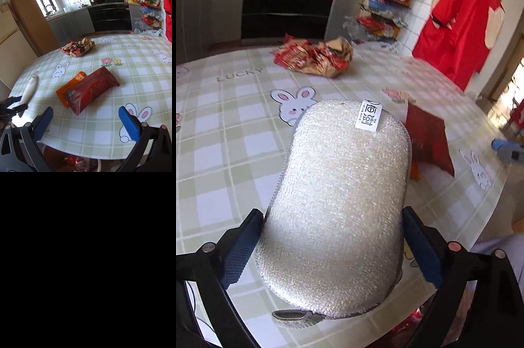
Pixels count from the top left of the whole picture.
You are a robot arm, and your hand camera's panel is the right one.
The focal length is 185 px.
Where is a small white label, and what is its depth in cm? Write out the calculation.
Position in the image: (369, 116)
Edges: (358, 113), (379, 118)
Size in the image = √((379 - 358)² + (118 - 113)²) = 22 px
True size ≈ 1.5 cm
Depth = focal length · true size / size in the image = 185 · 1.5 / 22 = 12.6 cm
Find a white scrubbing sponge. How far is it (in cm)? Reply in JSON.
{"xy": [341, 198], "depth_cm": 10.0}
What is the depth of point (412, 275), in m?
0.14
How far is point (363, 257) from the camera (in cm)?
8.5
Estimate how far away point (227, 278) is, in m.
0.06
